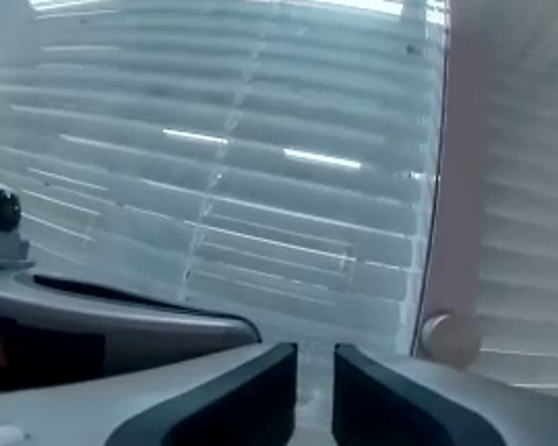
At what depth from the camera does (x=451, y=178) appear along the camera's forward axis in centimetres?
18.1

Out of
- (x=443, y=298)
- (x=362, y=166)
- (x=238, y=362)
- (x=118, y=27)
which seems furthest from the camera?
(x=118, y=27)

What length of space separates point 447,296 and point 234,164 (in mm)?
170

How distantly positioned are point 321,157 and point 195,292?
130mm

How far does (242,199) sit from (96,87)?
189 millimetres

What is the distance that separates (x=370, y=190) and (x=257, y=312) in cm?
11.3

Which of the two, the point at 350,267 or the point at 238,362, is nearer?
the point at 238,362

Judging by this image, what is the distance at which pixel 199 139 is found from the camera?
0.23m

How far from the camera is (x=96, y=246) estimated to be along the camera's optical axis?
233mm

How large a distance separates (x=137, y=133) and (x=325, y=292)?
195 mm

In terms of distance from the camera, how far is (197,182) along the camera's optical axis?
0.23 m

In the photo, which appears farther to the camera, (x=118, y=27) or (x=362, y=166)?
(x=118, y=27)

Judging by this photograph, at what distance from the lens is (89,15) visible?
0.930 ft

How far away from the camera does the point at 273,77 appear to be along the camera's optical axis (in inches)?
9.24

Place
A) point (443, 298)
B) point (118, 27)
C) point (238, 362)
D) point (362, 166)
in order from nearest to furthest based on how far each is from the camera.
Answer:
1. point (238, 362)
2. point (443, 298)
3. point (362, 166)
4. point (118, 27)

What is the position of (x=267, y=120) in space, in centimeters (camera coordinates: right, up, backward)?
(-0.9, 7.7, -22.9)

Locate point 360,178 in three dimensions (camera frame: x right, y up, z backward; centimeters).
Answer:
(5.7, 3.1, -21.1)

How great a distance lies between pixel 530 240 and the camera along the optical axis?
17.9 cm

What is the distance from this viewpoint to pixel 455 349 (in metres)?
0.17

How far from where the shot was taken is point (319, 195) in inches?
8.41

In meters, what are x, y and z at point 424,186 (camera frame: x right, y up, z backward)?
(0.101, 0.024, -0.202)

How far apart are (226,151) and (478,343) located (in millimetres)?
221

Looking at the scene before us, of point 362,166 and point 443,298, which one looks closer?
point 443,298
